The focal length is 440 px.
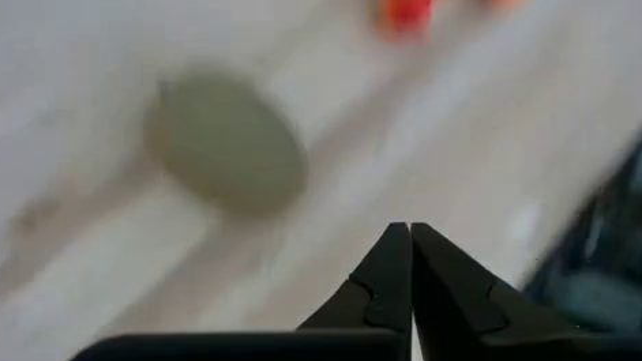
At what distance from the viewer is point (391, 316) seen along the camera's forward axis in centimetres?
6.2

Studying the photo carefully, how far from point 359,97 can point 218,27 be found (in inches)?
3.09

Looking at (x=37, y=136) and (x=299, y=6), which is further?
(x=299, y=6)

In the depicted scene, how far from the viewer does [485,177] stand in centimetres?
28.0

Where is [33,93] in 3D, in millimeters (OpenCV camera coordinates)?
(-111, -34, 181)

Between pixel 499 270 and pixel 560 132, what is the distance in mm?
109

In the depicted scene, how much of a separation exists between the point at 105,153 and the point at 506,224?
242 millimetres

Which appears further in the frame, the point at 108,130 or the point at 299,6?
the point at 299,6

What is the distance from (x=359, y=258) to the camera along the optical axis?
0.823 feet

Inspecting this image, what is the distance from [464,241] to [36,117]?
235mm

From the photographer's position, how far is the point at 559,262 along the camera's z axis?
31.9 cm

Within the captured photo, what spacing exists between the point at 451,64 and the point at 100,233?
0.203 metres

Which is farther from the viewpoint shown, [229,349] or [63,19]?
[63,19]

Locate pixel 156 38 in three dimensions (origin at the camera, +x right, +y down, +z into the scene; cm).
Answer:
(-7.0, -6.1, 19.4)

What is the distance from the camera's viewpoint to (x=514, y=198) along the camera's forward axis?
0.292 meters

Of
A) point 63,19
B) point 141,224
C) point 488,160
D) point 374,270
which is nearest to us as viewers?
point 374,270

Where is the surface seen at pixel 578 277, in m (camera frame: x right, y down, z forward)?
(0.196, 0.074, 0.320)

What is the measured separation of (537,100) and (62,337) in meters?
0.298

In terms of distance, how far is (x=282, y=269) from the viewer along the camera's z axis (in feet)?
0.767

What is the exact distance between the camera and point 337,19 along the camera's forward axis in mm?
223

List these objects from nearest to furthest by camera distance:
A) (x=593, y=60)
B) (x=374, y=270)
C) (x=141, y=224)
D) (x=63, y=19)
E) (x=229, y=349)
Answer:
(x=229, y=349)
(x=374, y=270)
(x=63, y=19)
(x=141, y=224)
(x=593, y=60)

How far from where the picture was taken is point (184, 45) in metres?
0.198

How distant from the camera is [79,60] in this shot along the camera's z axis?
185mm
